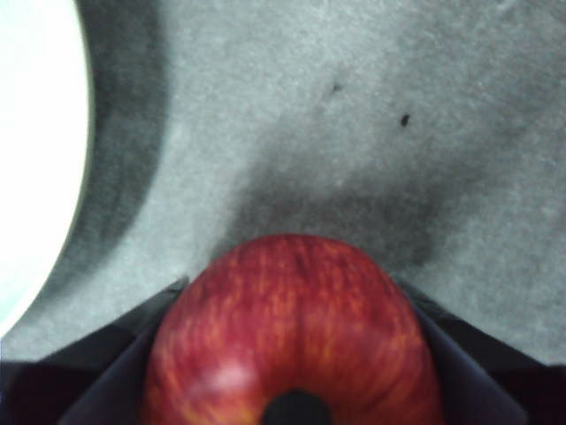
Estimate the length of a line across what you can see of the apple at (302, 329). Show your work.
Real size ≈ 5.8 cm
Endpoints: (158, 329), (420, 329)
Apparent size = 420 - 158 = 262 px
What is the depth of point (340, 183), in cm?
13.4
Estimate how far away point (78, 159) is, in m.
0.116
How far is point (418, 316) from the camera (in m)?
0.103
